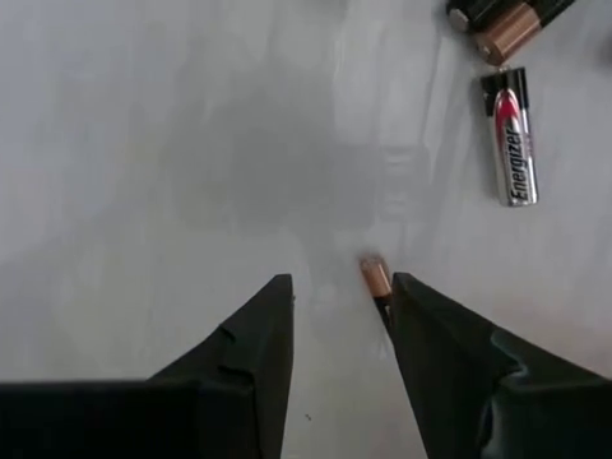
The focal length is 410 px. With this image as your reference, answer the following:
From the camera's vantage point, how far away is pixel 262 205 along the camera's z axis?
16.2cm

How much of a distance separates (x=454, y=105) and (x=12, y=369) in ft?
0.688

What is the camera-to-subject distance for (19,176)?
155 millimetres

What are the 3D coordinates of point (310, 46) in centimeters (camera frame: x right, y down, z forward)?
(0.2, -6.4, 14.7)

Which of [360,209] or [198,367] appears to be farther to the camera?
[360,209]

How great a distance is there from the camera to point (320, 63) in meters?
0.149

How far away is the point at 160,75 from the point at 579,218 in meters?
0.171

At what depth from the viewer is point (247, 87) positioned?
5.91 inches

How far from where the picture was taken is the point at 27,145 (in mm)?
153

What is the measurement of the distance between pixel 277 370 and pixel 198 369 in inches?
0.79

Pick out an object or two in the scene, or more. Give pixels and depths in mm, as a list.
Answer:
- silver battery [513, 138]: 147 mm

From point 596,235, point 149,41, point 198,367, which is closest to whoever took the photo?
point 198,367

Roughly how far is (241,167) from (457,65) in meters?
0.087

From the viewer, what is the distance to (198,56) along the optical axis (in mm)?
147

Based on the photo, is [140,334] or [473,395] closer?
[473,395]

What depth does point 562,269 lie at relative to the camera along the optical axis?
174 millimetres

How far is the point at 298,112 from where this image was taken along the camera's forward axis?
153 mm

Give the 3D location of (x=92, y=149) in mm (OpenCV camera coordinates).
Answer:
(-79, -29, 154)
